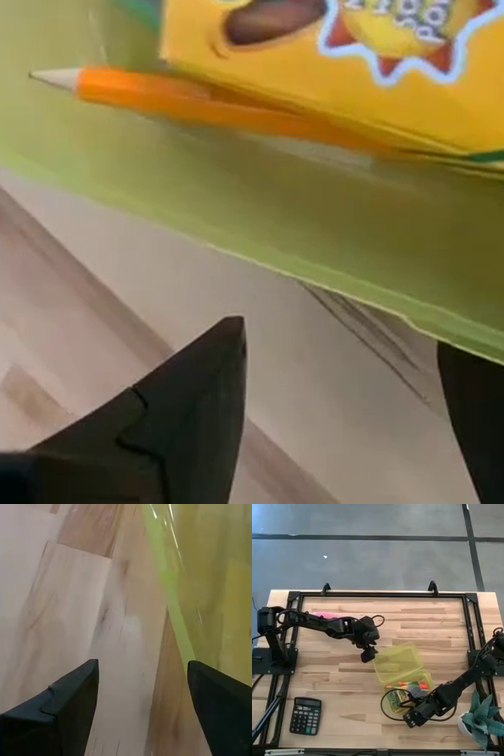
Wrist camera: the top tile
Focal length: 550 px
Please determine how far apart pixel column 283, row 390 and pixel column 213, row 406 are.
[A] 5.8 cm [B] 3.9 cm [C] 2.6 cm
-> A
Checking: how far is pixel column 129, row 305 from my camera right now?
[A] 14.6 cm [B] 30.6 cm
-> A
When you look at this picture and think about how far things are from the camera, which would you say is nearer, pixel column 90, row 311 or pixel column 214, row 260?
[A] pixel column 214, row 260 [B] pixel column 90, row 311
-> A
